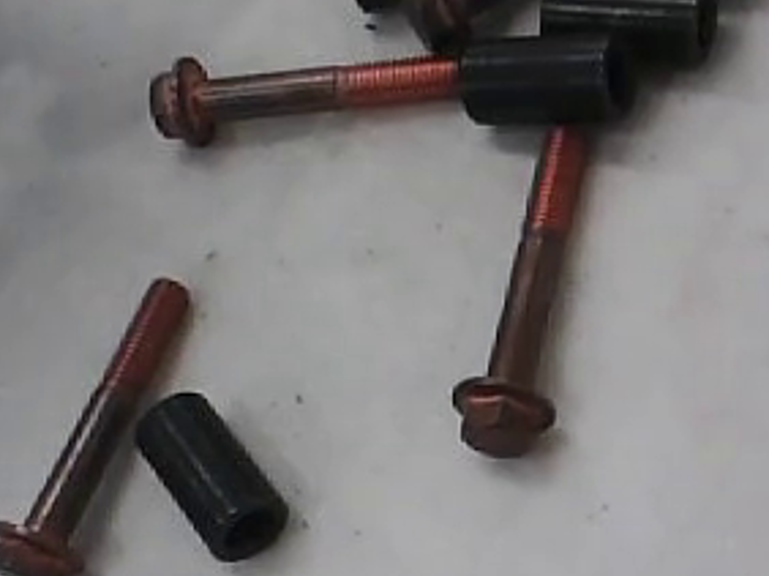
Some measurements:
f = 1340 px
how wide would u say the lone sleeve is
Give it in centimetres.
1.7 cm

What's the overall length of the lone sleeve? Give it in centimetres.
3.7 cm

